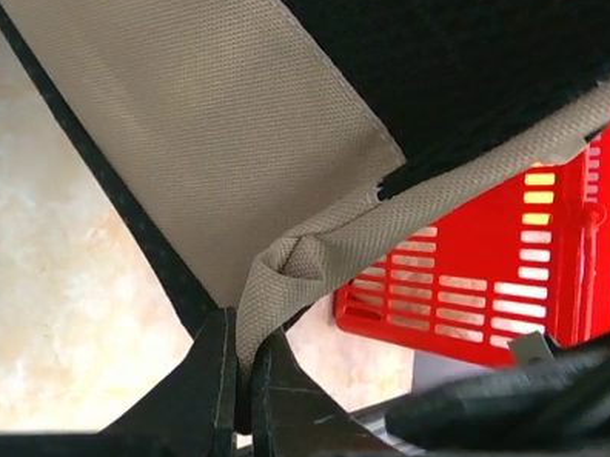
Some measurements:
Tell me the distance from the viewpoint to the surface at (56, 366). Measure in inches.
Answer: 13.6 in
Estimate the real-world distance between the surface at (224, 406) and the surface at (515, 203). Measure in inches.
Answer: 19.5 in
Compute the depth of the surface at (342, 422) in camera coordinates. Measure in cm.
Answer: 8.3 cm
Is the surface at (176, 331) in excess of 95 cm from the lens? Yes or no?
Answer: no
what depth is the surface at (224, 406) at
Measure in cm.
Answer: 8.7 cm
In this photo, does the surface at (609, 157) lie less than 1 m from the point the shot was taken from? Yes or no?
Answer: yes
